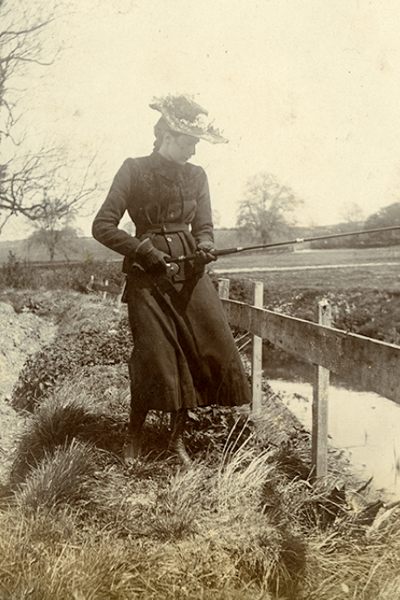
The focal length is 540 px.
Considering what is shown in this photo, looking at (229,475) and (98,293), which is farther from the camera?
(98,293)

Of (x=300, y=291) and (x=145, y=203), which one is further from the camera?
(x=300, y=291)

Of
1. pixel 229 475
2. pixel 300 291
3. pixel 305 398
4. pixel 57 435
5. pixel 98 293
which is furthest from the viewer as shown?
pixel 300 291

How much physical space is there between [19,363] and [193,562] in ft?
14.3

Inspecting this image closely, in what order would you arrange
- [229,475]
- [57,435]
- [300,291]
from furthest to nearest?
[300,291] > [57,435] > [229,475]

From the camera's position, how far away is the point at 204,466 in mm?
3682

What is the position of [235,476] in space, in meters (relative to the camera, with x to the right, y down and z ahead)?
(0.23, 1.13, 3.46)

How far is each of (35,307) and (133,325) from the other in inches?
219

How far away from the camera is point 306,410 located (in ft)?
21.8

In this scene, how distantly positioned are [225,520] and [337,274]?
9.48 meters

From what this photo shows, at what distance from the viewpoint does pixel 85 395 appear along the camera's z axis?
470cm

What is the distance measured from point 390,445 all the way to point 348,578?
5.30 ft

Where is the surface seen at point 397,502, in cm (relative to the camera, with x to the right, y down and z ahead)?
(130, 133, 358)

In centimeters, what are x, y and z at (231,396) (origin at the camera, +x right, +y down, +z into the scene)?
(21, 65, 364)

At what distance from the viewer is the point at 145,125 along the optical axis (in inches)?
154

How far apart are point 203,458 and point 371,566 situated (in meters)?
1.38

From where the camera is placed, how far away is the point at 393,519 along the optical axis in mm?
3285

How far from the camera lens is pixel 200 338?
3625 mm

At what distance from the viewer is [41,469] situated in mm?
3568

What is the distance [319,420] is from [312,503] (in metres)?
0.54

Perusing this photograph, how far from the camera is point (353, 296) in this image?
11.6 m

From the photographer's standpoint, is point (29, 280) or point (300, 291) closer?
point (29, 280)

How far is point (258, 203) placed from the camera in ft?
14.3
